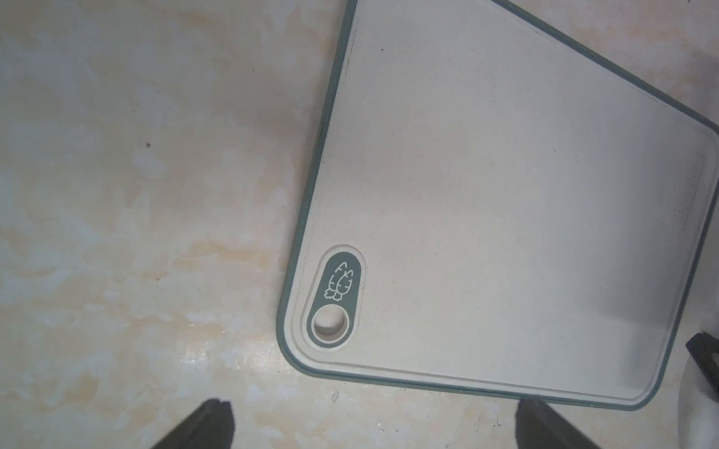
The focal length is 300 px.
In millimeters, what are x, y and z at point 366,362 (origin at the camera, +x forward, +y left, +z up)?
(223, -5, -95)

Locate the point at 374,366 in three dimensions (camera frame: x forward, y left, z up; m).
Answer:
(0.225, -0.011, -0.099)

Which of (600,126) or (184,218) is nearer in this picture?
(184,218)

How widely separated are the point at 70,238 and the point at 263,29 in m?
0.160

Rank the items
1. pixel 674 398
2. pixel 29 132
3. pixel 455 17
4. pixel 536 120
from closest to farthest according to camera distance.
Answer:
pixel 29 132 → pixel 455 17 → pixel 536 120 → pixel 674 398

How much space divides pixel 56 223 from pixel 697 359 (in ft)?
1.461

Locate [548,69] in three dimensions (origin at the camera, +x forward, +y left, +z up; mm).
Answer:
(243, -151, 116)

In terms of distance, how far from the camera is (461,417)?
0.841ft

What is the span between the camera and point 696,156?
30.2 centimetres

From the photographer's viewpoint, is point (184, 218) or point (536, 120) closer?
point (184, 218)

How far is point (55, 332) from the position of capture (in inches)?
6.72

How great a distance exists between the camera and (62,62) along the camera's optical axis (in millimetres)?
160

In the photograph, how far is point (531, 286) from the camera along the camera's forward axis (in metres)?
0.259

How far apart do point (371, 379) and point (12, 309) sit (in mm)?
218

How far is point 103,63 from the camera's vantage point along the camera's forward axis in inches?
6.50

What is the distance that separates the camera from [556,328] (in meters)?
0.271

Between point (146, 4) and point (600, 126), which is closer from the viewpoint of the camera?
point (146, 4)

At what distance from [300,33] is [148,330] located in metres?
0.197

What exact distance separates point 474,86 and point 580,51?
10.9 cm

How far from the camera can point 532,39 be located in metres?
0.236

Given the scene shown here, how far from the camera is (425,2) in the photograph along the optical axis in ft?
0.685

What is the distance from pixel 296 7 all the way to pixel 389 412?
0.907 ft

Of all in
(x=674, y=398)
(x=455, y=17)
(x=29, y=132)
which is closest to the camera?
(x=29, y=132)
